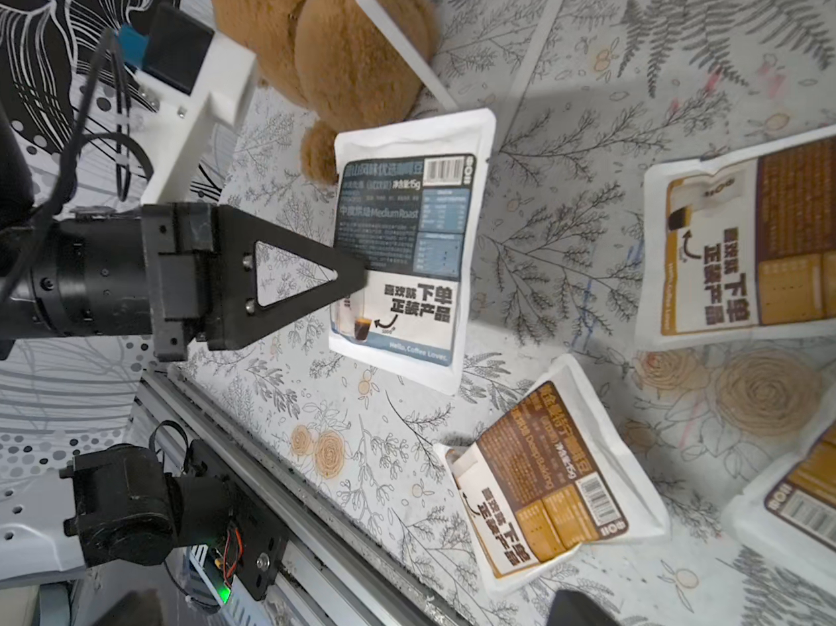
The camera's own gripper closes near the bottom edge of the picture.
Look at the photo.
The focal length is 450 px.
For alignment with the brown plush teddy bear near (287, 12), is a rightward move of the end effector required? Answer yes or no. no
Self-check: in my camera frame, up or down to aim at the brown plush teddy bear near (287, 12)? Answer in a sentence. To face the brown plush teddy bear near (287, 12) head-on, the arm should shift in its camera frame up.
depth of the brown plush teddy bear near (287, 12)
Answer in a sentence. The distance between the lens and the brown plush teddy bear near (287, 12) is 383 mm.
